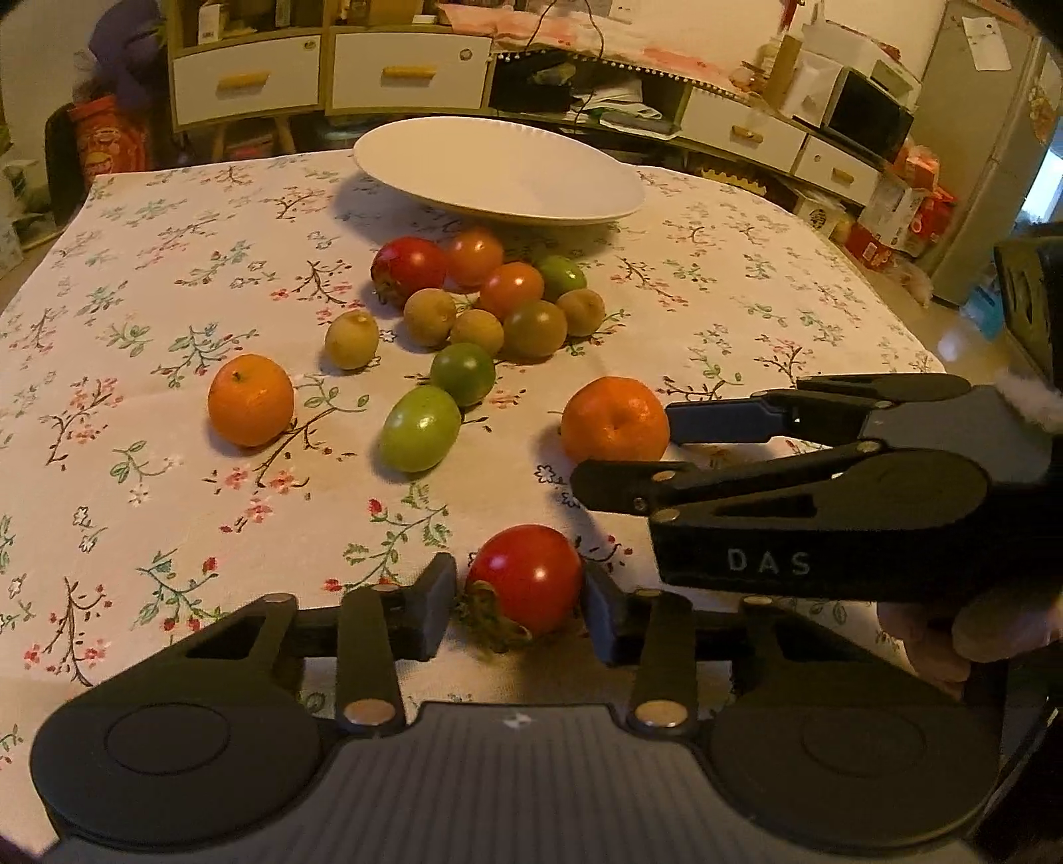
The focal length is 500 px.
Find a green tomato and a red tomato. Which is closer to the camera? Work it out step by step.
Green tomato: pixel (422, 427), depth ≈ 17.6 cm
Red tomato: pixel (533, 568), depth ≈ 13.1 cm
Compare the depths: 13.1 < 17.6
Answer: red tomato
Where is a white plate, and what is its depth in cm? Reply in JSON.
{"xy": [474, 166], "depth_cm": 34.9}
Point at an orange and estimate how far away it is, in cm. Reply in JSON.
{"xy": [252, 397], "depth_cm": 16.5}
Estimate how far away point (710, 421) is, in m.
0.193
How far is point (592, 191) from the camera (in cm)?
33.6
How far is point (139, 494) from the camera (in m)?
0.155
